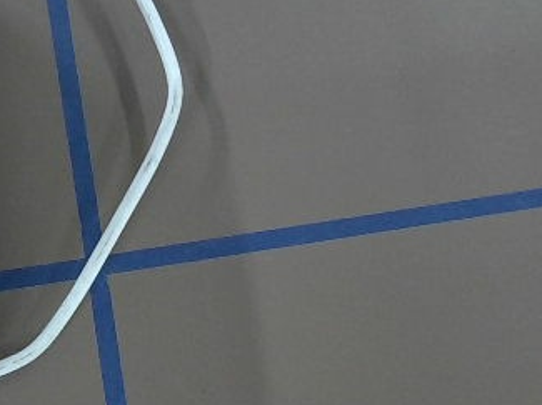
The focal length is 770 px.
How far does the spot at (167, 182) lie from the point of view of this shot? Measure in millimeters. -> about 396mm
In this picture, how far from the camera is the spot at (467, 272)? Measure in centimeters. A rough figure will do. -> about 41cm
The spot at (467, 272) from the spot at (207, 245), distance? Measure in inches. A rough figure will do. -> about 5in
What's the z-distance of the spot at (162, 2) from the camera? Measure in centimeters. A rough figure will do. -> about 41cm
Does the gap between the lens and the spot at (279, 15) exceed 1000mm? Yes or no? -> no
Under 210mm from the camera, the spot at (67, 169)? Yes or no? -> no
